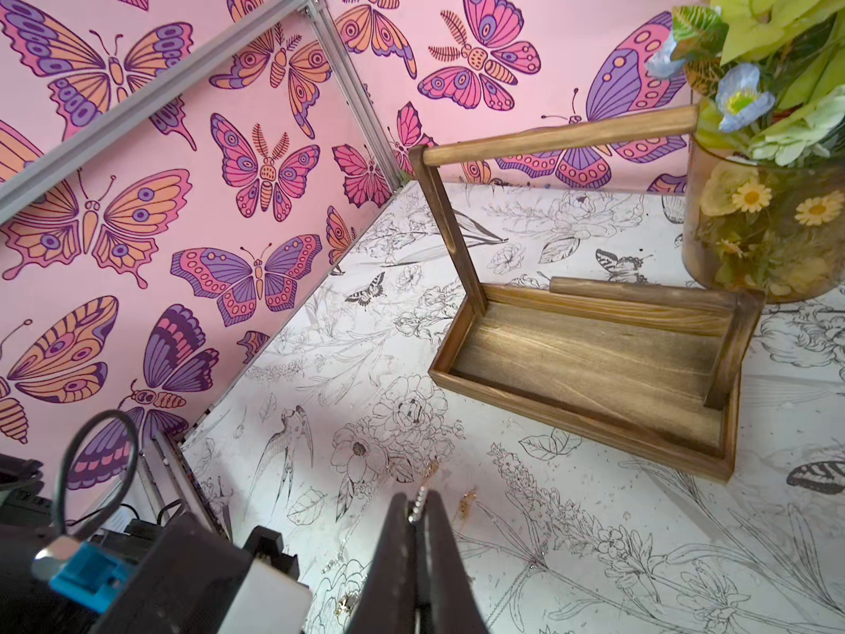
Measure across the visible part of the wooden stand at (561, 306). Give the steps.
Real size ≈ 29.9 cm
Opposite edges: (455, 316), (728, 292)
Size in pixels = √((728 - 455)² + (316 - 292)²) = 274 px
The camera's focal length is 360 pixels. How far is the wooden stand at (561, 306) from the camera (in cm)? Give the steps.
Depth = focal length × real size / size in pixels = 360 × 29.9 / 274 = 39.3 cm
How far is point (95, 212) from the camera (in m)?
0.536
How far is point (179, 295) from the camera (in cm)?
64.1
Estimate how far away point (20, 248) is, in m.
0.489
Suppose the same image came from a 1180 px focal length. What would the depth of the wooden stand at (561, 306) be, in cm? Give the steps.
Depth = focal length × real size / size in pixels = 1180 × 29.9 / 274 = 128.8 cm
